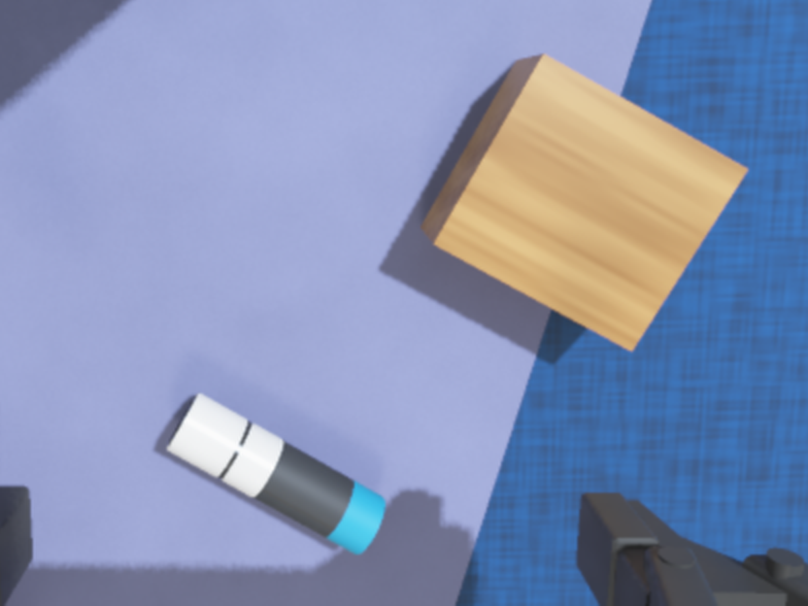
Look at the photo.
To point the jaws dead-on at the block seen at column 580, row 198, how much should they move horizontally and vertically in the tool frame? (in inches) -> Right 2 in, then up 2 in.
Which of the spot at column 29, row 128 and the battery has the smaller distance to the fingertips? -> The battery.
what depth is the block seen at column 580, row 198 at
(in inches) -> 6 in.
